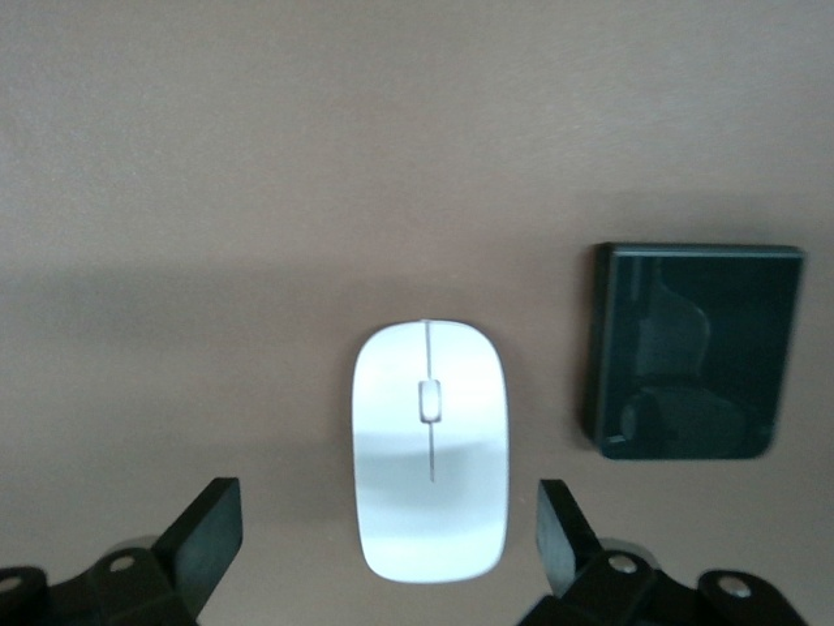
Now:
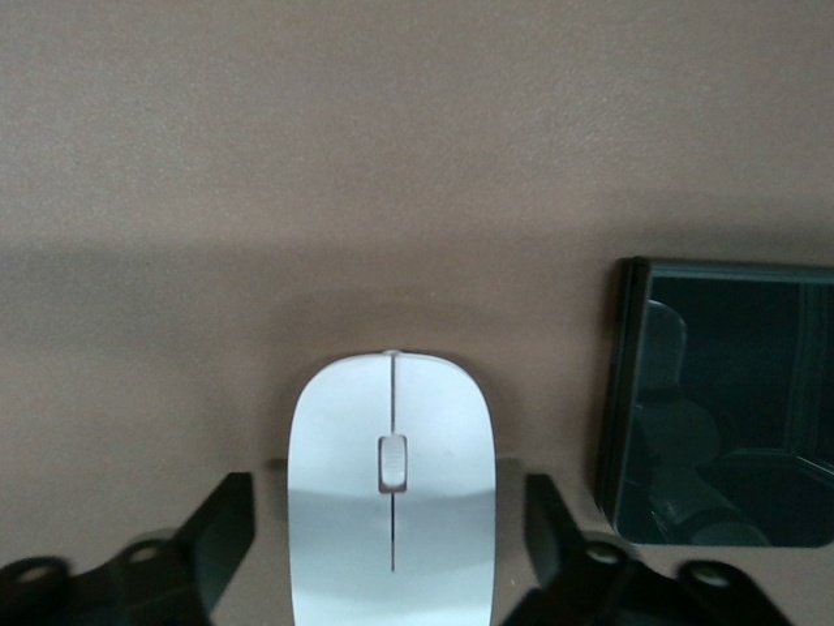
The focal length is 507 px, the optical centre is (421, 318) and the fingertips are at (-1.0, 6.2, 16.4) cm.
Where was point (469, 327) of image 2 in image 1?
[482, 300]
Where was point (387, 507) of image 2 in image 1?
[426, 434]
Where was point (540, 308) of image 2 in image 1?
[534, 284]
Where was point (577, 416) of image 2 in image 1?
[567, 366]
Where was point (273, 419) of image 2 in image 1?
[334, 377]
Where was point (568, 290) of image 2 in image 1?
[555, 269]
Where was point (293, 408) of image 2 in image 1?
[354, 364]
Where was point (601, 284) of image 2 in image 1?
[580, 264]
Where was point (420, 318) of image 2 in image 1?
[445, 295]
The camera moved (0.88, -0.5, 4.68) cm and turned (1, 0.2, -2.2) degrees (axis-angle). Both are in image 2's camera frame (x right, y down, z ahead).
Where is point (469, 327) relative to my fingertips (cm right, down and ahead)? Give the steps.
Same point in image 1: (482, 300)
Lens distortion: small
Corrected for the turn = (482, 300) rotated by (-1, -0.2, 2.2) degrees = (481, 311)
Parallax in y = 311 - 327 = -16 px
Pixels from centre = 311 - 318 = -7 px
Depth = (focal length * move down - pixels from centre * move ahead) / parallax = (507 * (-0.5) - (-7) * 4.68) / (-16) = (-253.5 - (-32.76)) / (-16) = -220.74 / (-16) = 13.8 cm
Right of the camera = (x - centre x) * depth / focal length = (469 - 421) * 13.8 / 507 = 1.3 cm
Down from the camera = (y - centre y) * depth / focal length = (327 - 318) * 13.8 / 507 = 0.2 cm
Offset = (right, down, depth) - fingertips = (1.3, 0.2, 13.8) - (-1.0, 6.2, 16.4) = (2.3, -6.0, -2.6) cm
Is that point where the fingertips would close? no
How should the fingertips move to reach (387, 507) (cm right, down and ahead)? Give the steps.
Same point in image 1: (426, 434)
Lens distortion: small
Corrected for the turn = (426, 434) rotated by (-1, -0.2, 2.2) degrees = (420, 443)
Parallax in y = 443 - 507 = -64 px
Pixels from centre = 443 - 318 = 125 px
Depth = (focal length * move down - pixels from centre * move ahead) / parallax = (507 * (-0.5) - 125 * 4.68) / (-64) = (-253.5 - 585) / (-64) = -838.5 / (-64) = 13.1 cm
Right of the camera = (x - centre x) * depth / focal length = (387 - 421) * 13.1 / 507 = -0.9 cm
Down from the camera = (y - centre y) * depth / focal length = (507 - 318) * 13.1 / 507 = 4.9 cm
Offset = (right, down, depth) - fingertips = (-0.9, 4.9, 13.1) - (-1.0, 6.2, 16.4) = (0.1, -1.3, -3.3) cm
Is that point where the fingertips would close? maybe
